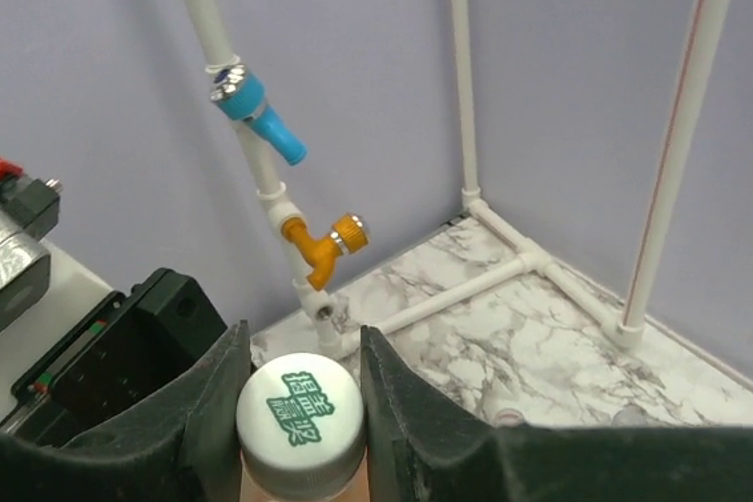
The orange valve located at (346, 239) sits 53 cm from the camera.
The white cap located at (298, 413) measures 3 cm across.
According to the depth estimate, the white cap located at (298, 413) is 11 cm from the camera.
